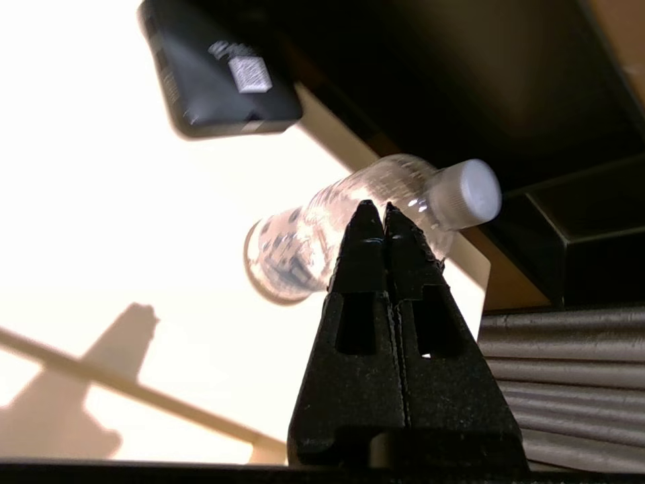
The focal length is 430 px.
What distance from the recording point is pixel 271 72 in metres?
0.374

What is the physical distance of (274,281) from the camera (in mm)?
311

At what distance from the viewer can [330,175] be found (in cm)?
40.5

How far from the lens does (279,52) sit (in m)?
0.386
